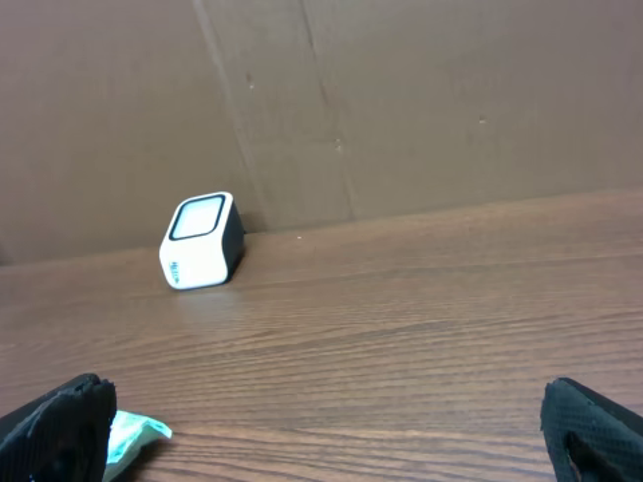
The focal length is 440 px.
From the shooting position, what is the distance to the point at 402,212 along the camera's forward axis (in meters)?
0.63

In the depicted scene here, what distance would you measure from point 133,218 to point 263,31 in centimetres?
41.2

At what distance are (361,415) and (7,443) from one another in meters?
0.29

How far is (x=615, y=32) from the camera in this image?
1.523 ft

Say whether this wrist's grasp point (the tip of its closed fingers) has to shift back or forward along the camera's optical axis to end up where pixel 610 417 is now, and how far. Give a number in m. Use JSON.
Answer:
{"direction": "back", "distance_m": 0.023}

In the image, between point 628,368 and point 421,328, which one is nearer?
point 628,368

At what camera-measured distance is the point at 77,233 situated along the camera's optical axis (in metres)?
0.85

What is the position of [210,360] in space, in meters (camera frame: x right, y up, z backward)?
(-0.108, -0.118, -0.432)

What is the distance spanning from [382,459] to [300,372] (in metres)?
0.12

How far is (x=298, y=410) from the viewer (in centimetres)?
34.4

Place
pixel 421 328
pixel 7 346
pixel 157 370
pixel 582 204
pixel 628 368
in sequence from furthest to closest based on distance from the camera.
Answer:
pixel 7 346 → pixel 582 204 → pixel 157 370 → pixel 421 328 → pixel 628 368

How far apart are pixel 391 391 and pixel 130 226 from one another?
0.63 metres

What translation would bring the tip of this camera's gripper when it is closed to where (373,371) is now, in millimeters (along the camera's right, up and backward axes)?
(40, -74, -265)

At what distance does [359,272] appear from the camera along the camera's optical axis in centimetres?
51.2

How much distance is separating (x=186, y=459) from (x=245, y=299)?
219 mm

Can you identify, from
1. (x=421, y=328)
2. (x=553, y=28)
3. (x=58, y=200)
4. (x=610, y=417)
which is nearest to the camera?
(x=610, y=417)

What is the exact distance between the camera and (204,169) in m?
0.69

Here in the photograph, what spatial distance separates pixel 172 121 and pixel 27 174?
1.156ft

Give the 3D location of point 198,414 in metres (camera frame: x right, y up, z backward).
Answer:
(-0.103, -0.146, -0.369)

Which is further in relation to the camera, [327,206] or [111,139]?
[111,139]

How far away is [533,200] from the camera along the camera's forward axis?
22.29 inches

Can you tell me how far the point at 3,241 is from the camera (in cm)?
92.7

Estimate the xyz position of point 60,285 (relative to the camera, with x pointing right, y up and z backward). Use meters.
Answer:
(-0.423, -0.073, -0.718)

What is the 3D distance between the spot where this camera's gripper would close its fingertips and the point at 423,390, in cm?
25.8

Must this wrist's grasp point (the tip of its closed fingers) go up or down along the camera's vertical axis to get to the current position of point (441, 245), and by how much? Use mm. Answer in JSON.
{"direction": "up", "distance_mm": 29}

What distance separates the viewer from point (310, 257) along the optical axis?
22.91 inches
